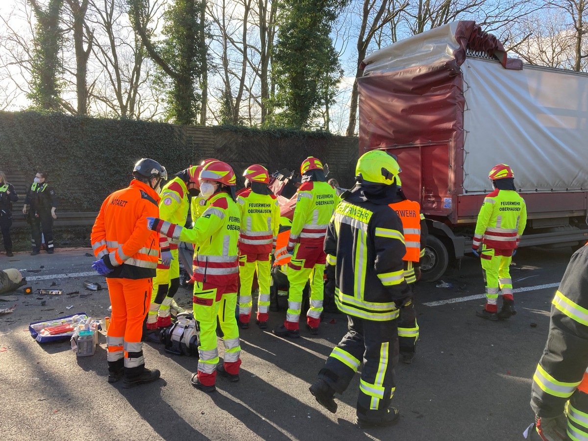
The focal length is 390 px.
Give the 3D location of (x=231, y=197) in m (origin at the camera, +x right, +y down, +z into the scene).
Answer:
(-0.59, -0.21, 3.68)

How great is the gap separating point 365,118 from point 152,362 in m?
6.21

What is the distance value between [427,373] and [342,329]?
140cm

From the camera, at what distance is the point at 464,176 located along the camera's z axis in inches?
261

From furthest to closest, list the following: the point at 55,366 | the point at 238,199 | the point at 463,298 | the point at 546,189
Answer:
1. the point at 546,189
2. the point at 463,298
3. the point at 238,199
4. the point at 55,366

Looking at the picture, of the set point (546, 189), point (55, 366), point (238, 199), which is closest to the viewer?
point (55, 366)

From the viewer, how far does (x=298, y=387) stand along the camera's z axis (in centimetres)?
364

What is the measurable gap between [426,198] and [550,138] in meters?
3.30

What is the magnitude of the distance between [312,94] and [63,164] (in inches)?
389

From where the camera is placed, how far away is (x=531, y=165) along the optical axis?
7.77m

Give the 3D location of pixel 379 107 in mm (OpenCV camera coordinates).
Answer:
(1706, -2263, 7832)

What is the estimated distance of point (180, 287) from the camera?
6.80m

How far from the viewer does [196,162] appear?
14.1 meters

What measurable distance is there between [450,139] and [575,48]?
21.1m

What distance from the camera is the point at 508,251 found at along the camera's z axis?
5.39m

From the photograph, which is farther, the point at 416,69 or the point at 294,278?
the point at 416,69

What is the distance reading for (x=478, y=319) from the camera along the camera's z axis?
5.45 metres

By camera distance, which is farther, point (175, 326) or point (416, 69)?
point (416, 69)

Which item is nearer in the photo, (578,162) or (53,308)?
(53,308)

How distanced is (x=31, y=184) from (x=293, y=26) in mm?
11845

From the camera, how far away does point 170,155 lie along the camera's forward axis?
13.5m

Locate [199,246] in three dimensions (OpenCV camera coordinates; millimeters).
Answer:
(-859, 234, 3574)

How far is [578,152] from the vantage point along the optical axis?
860 cm
